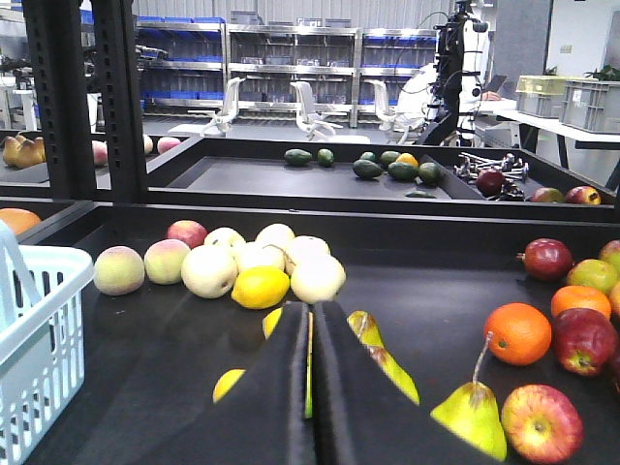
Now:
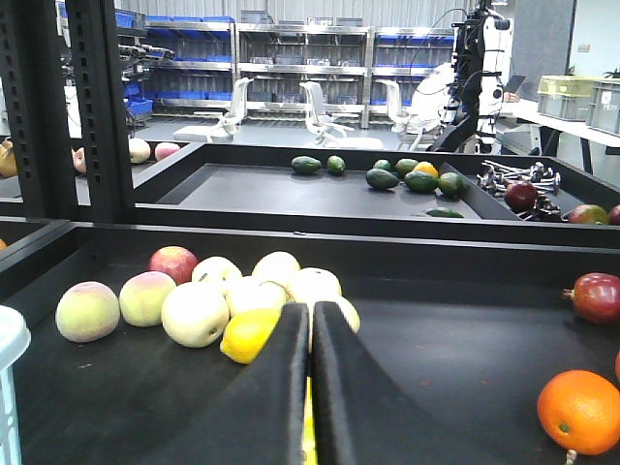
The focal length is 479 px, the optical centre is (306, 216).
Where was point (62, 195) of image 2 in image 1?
[84, 179]
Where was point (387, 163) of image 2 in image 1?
[372, 155]
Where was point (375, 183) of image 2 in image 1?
[361, 172]
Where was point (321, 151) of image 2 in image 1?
[311, 144]
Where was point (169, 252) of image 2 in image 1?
[183, 224]
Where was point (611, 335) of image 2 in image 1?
[554, 289]
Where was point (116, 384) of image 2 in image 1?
[148, 323]
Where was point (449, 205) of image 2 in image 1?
[427, 190]
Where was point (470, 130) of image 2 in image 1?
[451, 126]
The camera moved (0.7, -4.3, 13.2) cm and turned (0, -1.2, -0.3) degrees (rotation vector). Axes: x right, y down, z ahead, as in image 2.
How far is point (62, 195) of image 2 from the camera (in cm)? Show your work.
In image 1: (84, 179)
Lens distortion: small
Without the rotation = (84, 179) rotated by (0, 1.2, 0.3) degrees = (96, 178)
Disparity in x = 96 - 62 = 34 px
Pixels from centre = 96 - 306 = -210 px
Depth = (focal length * move right - pixels from centre * move ahead) / disparity = (479 * 0.7 - (-210) * 13.2) / 34 = (335.3 - (-2772)) / 34 = 3107.3 / 34 = 91.4 cm
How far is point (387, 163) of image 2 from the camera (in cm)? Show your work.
In image 1: (372, 155)
Lens distortion: small
Without the rotation = (372, 155) rotated by (0, 1.2, 0.3) degrees = (383, 155)
Disparity in y = 155 - 163 = -8 px, too small to triangulate
Depth: about 152.7 cm
